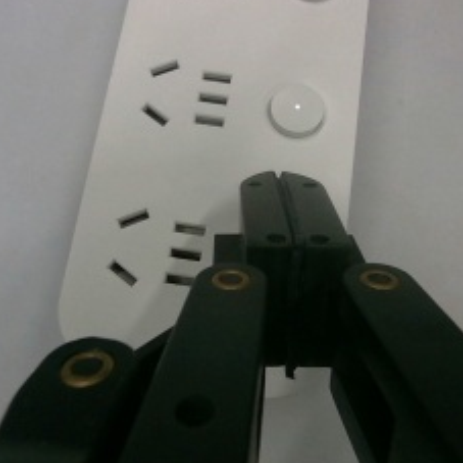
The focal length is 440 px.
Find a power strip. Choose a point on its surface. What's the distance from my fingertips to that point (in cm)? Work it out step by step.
Where the fingertips would meet: pixel (266, 213), depth: about 10.8 cm
Power strip: pixel (229, 105), depth: about 12.1 cm
Ahead = object depth - fingertip depth = 12.1 - 10.8 = 1.3 cm
Right of the fingertips: about -0.9 cm
Down from the fingertips: about -3.0 cm
Total distance = sqrt(ahead^2 + right^2 + down^2) = sqrt(1.3^2 + (-0.9)^2 + (-3.0)^2) = 3.4 cm
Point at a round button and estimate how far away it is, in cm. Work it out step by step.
Position in the image: (296, 107)
Edges: (270, 111), (325, 111)
Size in pixels = 325 - 270 = 55 px
Actual size: about 1.5 cm
Distance from the camera = focal length * actual size / size in pixels = 440 * 1.5 / 55 = 12.0 cm
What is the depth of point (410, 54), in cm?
15.8
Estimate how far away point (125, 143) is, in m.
0.118
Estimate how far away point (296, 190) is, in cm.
9.9
